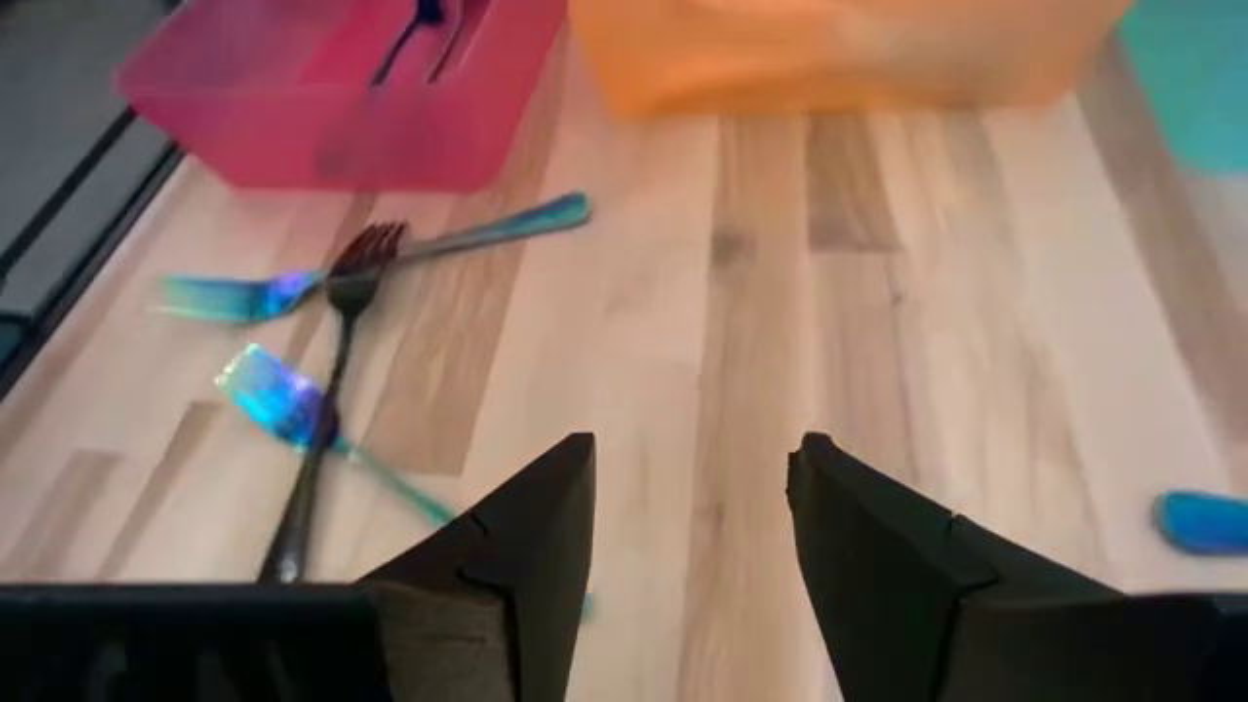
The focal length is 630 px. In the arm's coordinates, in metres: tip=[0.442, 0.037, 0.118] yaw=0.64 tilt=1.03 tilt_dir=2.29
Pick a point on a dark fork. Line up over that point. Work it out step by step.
Dark fork: at (334, 381)
Spot straight below the gripper: (712, 632)
Offset right in the image ≈ -0.151 m
Offset up in the image ≈ 0.102 m
Image right, in the arm's axes = (cos(yaw), sin(yaw)) = (cos(0.64), sin(0.64)) = (0.802, 0.597)
Image up, in the arm's axes = (-sin(yaw), cos(yaw)) = (-0.597, 0.802)
Move = offset right · image right + offset up · image up = -0.151 · (0.802, 0.597) + 0.102 · (-0.597, 0.802) = (-0.182, -0.008) m
Target = tip + move = (0.442, 0.037) + (-0.182, -0.008) = (0.260, 0.029) m
Length of the move = √((-0.182)² + (-0.008)²) = 0.182 m
Lined up already (within 0.02 m)? 0.182 ≥ 0.02, so no
